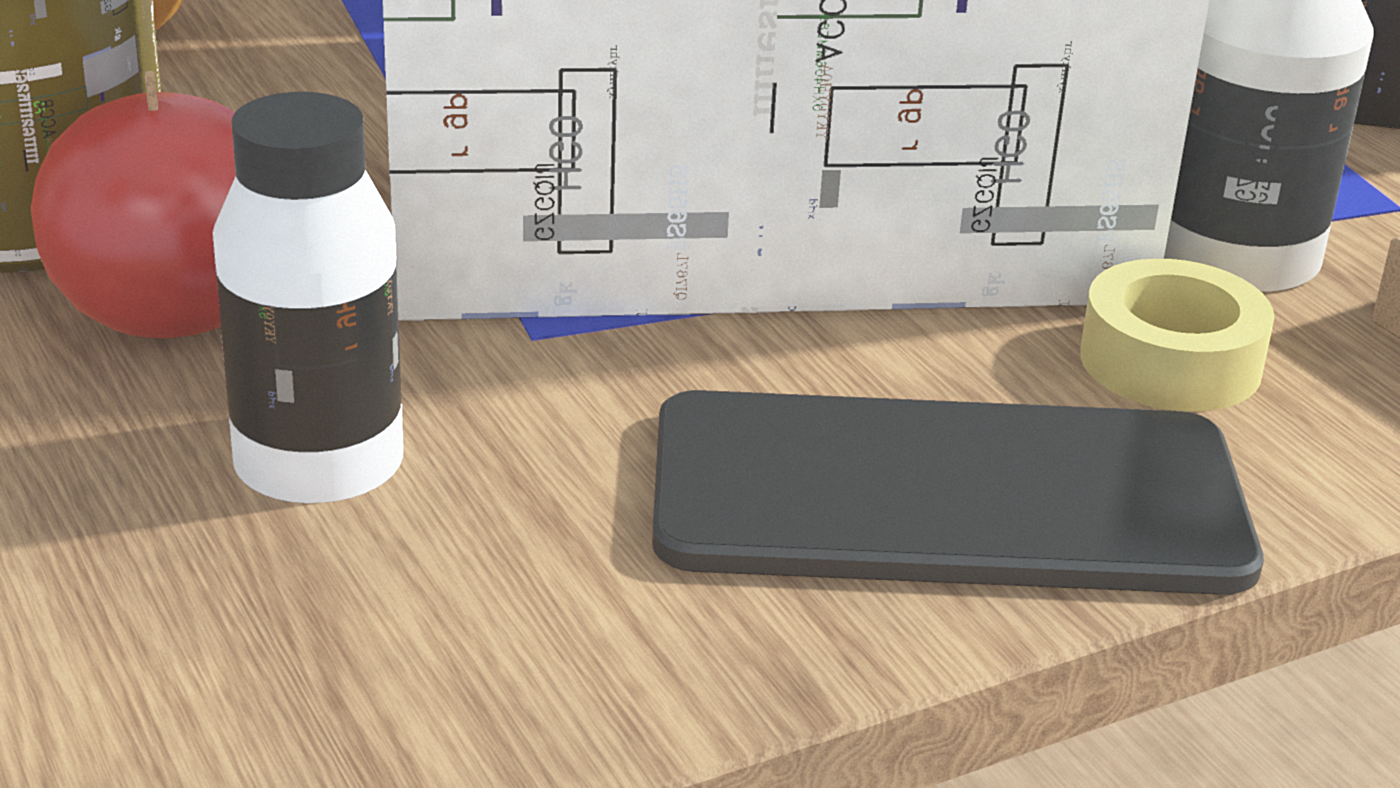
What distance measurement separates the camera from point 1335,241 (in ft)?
2.228

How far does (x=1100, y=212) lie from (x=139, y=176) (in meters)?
0.262

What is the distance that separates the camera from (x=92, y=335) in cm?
60.3

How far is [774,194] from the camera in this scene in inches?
23.83

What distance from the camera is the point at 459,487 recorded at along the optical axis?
1.805ft

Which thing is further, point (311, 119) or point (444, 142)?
point (444, 142)

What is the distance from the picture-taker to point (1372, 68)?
2.416 ft

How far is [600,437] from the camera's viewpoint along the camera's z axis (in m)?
0.572

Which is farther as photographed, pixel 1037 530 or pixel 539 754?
pixel 1037 530

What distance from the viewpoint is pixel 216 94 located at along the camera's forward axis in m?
0.733

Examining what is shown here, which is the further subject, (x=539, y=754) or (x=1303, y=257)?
(x=1303, y=257)

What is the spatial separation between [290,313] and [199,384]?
0.083m

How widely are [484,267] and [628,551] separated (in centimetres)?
11.3

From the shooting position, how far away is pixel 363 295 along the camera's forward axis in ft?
1.700

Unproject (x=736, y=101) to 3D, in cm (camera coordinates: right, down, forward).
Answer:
(1.0, -7.8, 58.9)

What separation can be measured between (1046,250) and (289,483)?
22.5 centimetres

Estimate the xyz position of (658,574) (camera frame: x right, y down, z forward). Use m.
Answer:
(-0.010, 0.043, 0.524)
